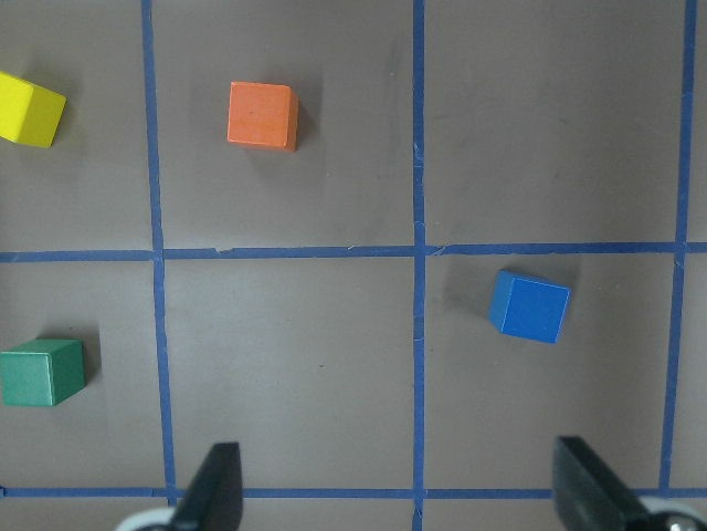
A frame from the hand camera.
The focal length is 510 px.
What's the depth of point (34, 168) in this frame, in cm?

About 47.9 cm.

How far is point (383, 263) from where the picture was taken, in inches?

About 18.8 in.

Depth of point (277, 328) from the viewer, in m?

About 0.489 m.

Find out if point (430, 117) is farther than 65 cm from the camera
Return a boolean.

False

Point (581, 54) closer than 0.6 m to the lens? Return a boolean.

True

